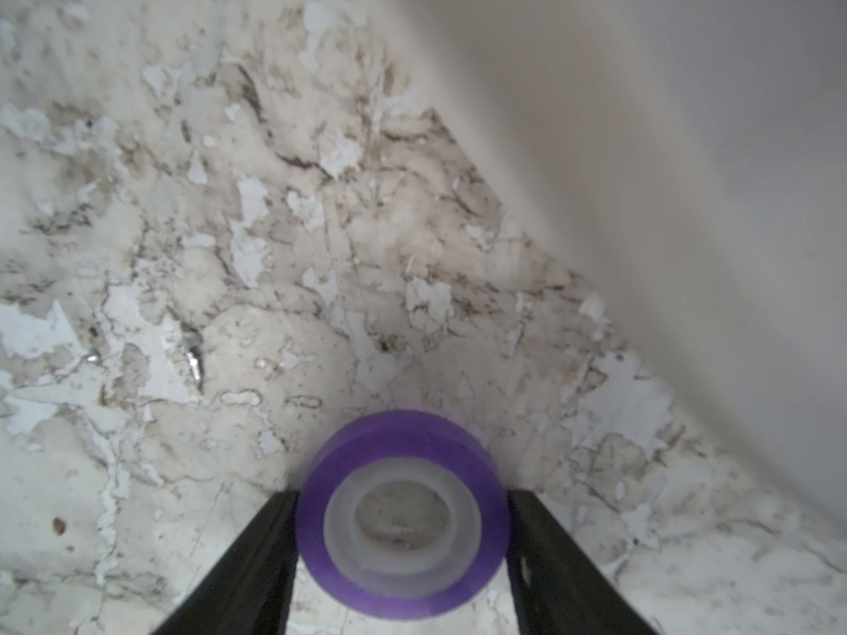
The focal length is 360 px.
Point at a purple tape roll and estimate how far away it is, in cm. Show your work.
Position in the image: (385, 437)
Endpoints: (296, 515), (509, 515)
Span in the image = 509 - 296 = 213 px
True span ≈ 5.2 cm
Distance from the camera = focal length · true span / span in the image = 360 · 5.2 / 213 = 8.8 cm
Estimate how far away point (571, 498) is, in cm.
9.6
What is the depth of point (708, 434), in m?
0.09
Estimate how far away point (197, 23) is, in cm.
7.1
